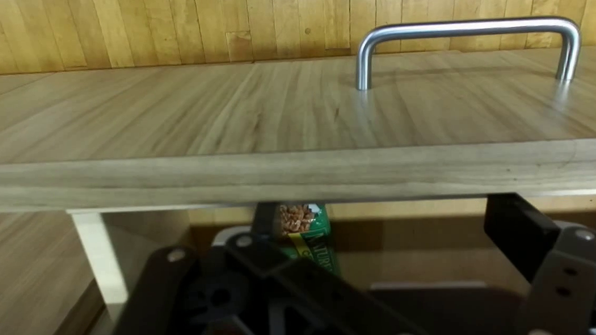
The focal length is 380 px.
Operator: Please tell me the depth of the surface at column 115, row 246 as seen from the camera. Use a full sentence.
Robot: The distance from the camera to the surface at column 115, row 246 is 18.3cm.
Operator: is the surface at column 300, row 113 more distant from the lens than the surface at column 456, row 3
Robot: No.
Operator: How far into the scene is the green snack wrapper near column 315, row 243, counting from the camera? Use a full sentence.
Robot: In camera coordinates, the green snack wrapper near column 315, row 243 has a depth of 25.8cm.
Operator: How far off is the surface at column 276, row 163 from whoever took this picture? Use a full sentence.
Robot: From the viewpoint of this photo, the surface at column 276, row 163 is 13.4cm away.
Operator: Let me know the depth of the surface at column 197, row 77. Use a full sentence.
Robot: The picture puts the surface at column 197, row 77 at a depth of 24.2cm.
